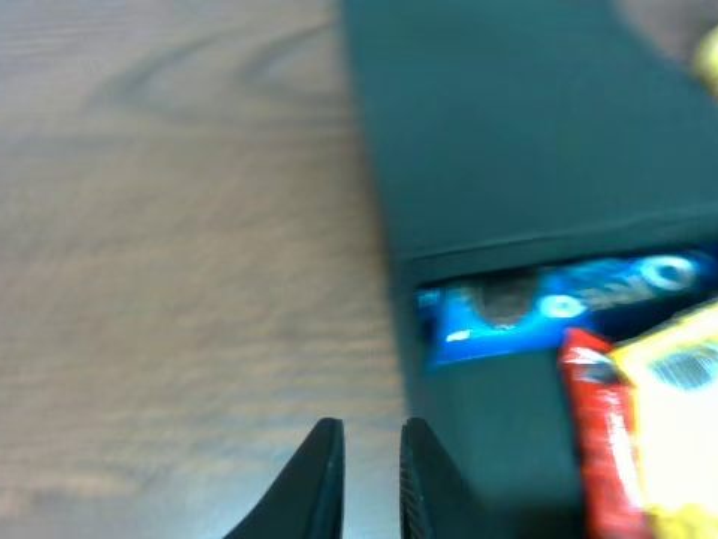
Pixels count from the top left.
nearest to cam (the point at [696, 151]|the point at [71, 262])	the point at [696, 151]
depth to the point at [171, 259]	0.305 m
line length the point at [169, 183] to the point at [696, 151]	0.305 m
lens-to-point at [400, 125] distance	0.282 m
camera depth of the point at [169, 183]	0.317 m
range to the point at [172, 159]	0.321 m
